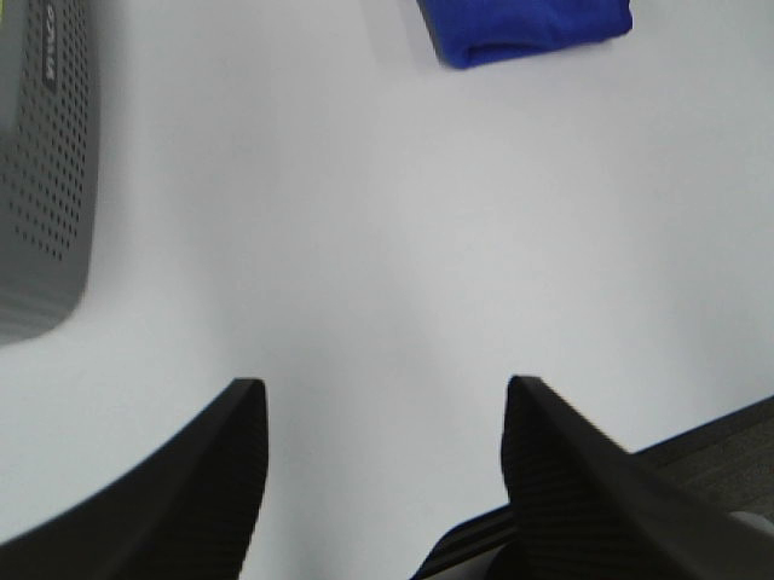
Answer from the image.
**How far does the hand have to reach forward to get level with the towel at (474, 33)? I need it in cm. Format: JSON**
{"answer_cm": 38.2}

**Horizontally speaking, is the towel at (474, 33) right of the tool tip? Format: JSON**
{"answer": true}

